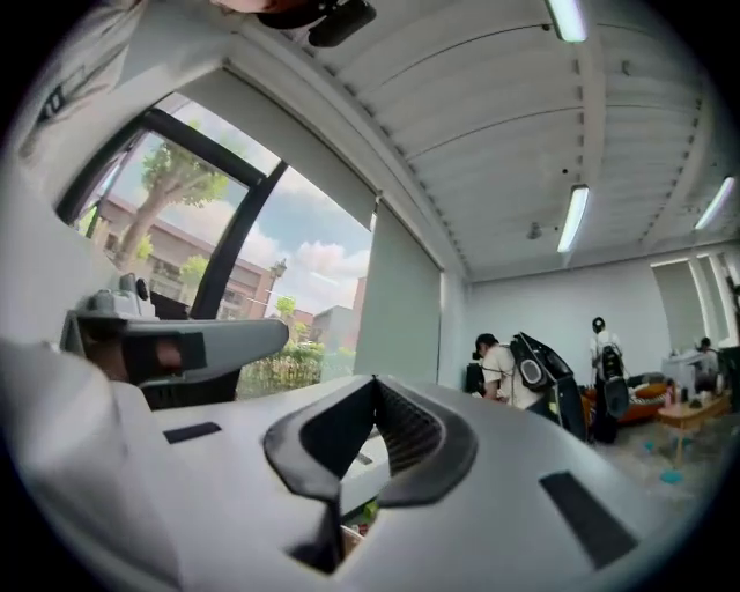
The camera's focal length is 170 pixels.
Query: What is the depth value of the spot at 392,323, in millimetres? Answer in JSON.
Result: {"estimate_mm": 1521}
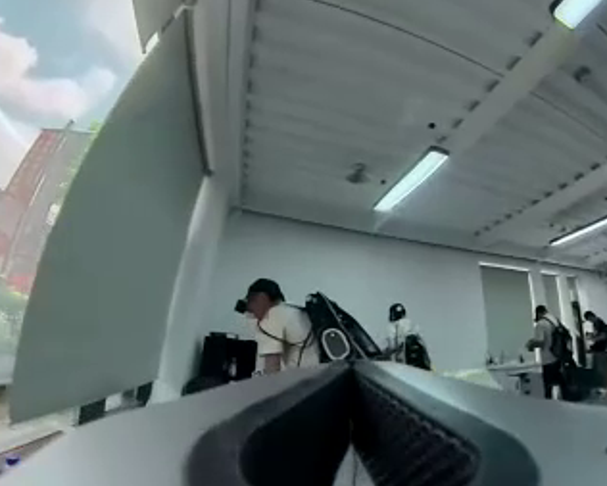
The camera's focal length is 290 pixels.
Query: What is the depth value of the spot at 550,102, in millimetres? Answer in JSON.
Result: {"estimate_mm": 1682}
